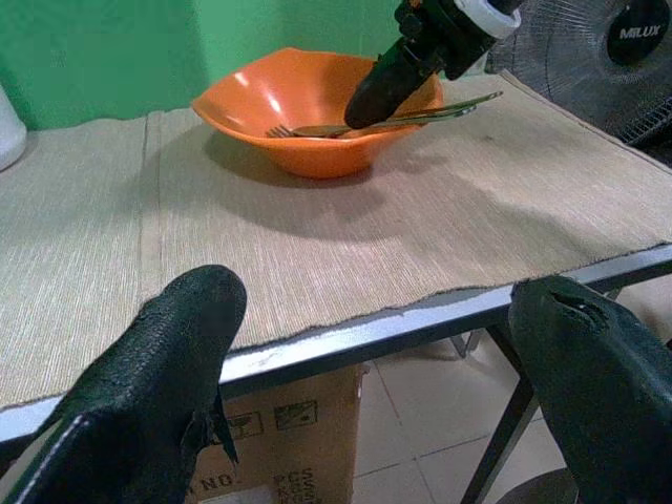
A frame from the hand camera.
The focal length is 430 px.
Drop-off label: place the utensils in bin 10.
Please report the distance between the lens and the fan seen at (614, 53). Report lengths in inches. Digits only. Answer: 25.6
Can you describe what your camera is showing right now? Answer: A table with a beige cloth stands against a green background, with a cardboard box and a tiled floor visible below it. On the table, a dark gripper reaches toward an orange bowl with a fork and other utensils resting in it. Two dark fingers also show in the foreground, and part of a fan is in the upper right corner.
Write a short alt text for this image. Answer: A dark robotic gripper reaches over an orange bowl of utensils on a cloth-covered table.
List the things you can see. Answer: An orange bowl, a fork and other utensils, a cloth-covered table, a fan, a cardboard box, dark gripper fingers and part of a white object at the left edge.
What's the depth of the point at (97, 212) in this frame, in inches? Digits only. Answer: 11.9
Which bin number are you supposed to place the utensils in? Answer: Bin 10.
